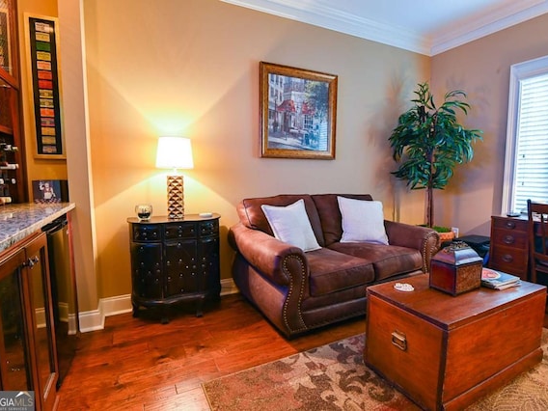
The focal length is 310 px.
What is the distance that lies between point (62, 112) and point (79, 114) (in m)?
0.27

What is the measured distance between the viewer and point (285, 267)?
78.7 inches

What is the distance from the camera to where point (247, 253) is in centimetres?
236

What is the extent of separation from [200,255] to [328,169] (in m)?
1.76

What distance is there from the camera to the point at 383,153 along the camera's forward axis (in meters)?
3.83

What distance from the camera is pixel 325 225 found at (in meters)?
3.04

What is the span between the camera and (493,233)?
293 cm

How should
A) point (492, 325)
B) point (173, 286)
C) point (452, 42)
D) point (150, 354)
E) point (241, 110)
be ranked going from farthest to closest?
point (452, 42) → point (241, 110) → point (173, 286) → point (150, 354) → point (492, 325)

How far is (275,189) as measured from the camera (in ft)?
10.5

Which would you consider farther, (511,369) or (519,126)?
(519,126)

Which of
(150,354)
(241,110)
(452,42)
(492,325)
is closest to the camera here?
(492,325)

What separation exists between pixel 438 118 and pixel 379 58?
1.01 meters

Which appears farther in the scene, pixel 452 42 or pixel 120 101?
pixel 452 42

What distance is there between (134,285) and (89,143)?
1.12m

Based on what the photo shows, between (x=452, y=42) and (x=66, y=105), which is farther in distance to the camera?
(x=452, y=42)

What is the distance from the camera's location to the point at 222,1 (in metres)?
2.78

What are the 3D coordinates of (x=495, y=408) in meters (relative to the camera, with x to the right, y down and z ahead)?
(1.08, 0.99, 1.48)

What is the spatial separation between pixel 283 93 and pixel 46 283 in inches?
97.8

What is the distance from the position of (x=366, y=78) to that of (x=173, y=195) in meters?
2.58

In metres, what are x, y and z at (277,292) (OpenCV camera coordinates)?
(0.02, 0.60, 2.14)

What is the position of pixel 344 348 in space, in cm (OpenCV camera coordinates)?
(46, 94, 201)

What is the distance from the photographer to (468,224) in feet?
11.9

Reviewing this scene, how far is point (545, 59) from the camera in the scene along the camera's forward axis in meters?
2.91
